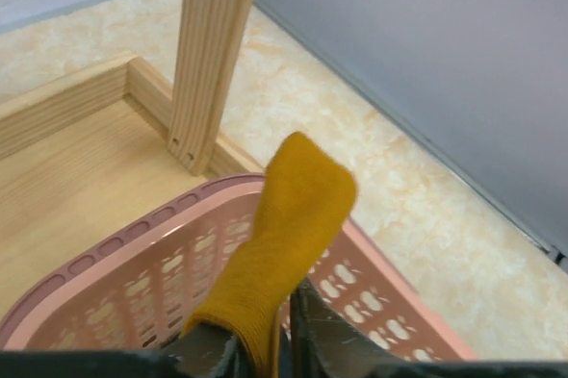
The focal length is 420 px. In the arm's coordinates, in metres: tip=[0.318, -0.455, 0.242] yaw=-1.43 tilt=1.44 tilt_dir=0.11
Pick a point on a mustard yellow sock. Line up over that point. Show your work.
Mustard yellow sock: pixel (309, 189)
Going straight down, the gripper lands at: (275, 281)
Error right in the image ≈ 0.004 m
Error up in the image ≈ 0.020 m
Image right, in the arm's axes = (cos(yaw), sin(yaw)) = (cos(-1.43), sin(-1.43)) = (0.140, -0.990)
Image up, in the arm's axes = (-sin(yaw), cos(yaw)) = (0.990, 0.140)
Move = error right · image right + error up · image up = 0.004 · (0.140, -0.990) + 0.020 · (0.990, 0.140) = (0.020, -0.001) m
New position = tip + move = (0.318, -0.455) + (0.020, -0.001) = (0.338, -0.456) m
Distance to move = √(0.020² + (-0.001)²) = 0.02002 m
Lined up already (within 0.02 m)? 0.02002 ≥ 0.02, so no
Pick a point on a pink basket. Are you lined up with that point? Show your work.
Pink basket: pixel (114, 301)
Going straight down, the gripper lands at: (275, 281)
Error right in the image ≈ -0.065 m
Error up in the image ≈ 0.015 m (measured parallel to the ground, though from here the point appears below the landing spot)
Image right, in the arm's axes = (cos(yaw), sin(yaw)) = (cos(-1.43), sin(-1.43)) = (0.140, -0.990)
Image up, in the arm's axes = (-sin(yaw), cos(yaw)) = (0.990, 0.140)
Move = error right · image right + error up · image up = -0.065 · (0.140, -0.990) + 0.015 · (0.990, 0.140) = (0.006, 0.066) m
New position = tip + move = (0.318, -0.455) + (0.006, 0.066) = (0.324, -0.389) m
Distance to move = √(0.006² + 0.066²) = 0.066 m
Lined up (within 0.02 m)? 0.066 ≥ 0.02, so no
